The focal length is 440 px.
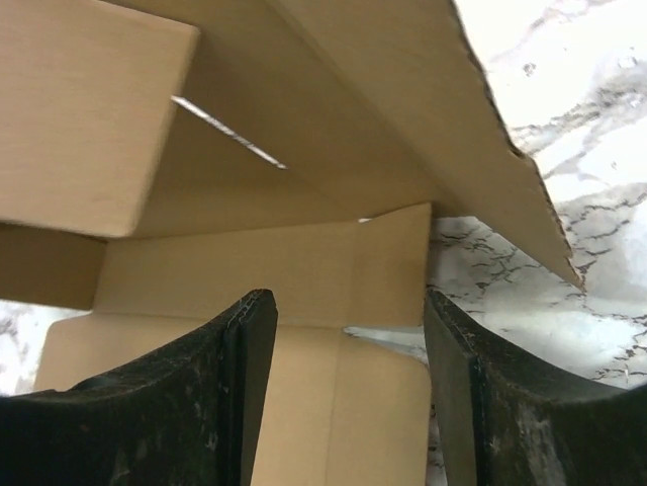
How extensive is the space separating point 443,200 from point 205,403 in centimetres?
14.1

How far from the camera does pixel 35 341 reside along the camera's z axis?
423mm

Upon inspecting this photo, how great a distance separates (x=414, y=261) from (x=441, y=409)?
3.98 inches

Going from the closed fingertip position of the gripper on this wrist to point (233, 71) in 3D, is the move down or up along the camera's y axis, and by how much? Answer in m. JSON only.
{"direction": "up", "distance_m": 0.068}

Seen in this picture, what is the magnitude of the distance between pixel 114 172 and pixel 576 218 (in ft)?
0.549

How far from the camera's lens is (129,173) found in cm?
9.7

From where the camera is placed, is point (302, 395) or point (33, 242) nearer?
point (302, 395)

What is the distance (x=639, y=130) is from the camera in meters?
0.166

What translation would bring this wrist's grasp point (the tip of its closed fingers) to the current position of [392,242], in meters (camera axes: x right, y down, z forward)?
(0.026, -0.020, 0.065)

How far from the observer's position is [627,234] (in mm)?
160

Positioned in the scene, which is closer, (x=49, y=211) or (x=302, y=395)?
(x=49, y=211)

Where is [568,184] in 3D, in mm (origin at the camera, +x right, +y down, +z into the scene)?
(105, -25, 178)

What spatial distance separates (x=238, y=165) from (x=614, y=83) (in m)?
0.165

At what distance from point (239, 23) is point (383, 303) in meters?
0.143

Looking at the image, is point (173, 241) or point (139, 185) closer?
point (139, 185)

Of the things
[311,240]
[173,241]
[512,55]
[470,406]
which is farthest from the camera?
[173,241]

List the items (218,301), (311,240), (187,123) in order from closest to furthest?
(187,123)
(311,240)
(218,301)

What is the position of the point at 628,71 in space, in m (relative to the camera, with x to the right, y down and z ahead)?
(0.130, -0.073, 0.174)

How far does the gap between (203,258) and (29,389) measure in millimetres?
235

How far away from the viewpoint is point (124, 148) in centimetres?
9.8

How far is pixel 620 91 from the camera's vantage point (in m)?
0.174

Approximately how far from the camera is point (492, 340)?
9.4 centimetres

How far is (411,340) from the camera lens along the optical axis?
203 mm

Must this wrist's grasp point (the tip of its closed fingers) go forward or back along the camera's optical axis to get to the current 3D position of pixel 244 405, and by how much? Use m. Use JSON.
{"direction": "back", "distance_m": 0.039}

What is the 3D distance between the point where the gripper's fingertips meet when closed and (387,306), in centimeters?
6.7

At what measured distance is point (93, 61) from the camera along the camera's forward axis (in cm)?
10.0

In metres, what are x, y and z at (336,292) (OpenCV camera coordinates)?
(0.007, 0.026, 0.235)
